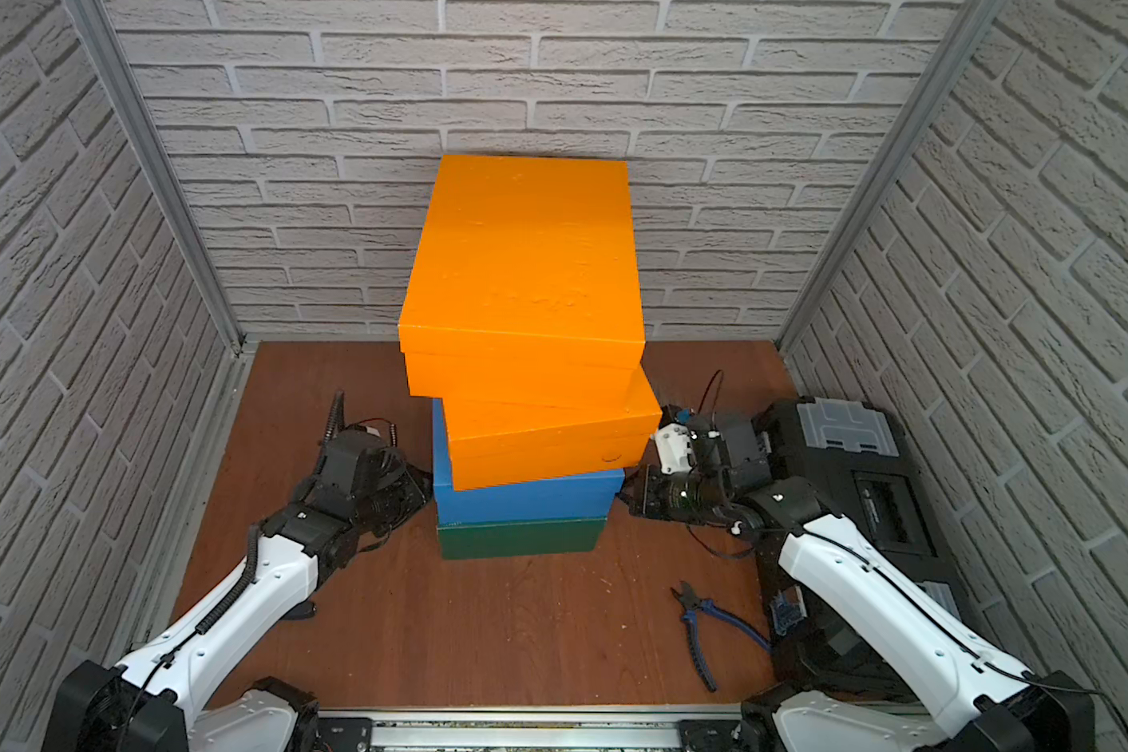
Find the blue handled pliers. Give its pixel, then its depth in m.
(692, 603), 0.872 m
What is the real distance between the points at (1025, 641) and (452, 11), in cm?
110.0
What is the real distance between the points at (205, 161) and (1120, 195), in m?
1.202
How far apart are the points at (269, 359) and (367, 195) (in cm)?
41.4
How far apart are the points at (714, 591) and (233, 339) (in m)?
1.048
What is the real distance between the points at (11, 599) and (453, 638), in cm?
55.2
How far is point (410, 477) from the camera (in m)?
0.736
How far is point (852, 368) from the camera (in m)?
1.057
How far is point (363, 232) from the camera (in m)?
1.072
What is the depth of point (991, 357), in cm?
76.7
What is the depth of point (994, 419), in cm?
76.0
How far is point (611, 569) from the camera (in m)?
0.921
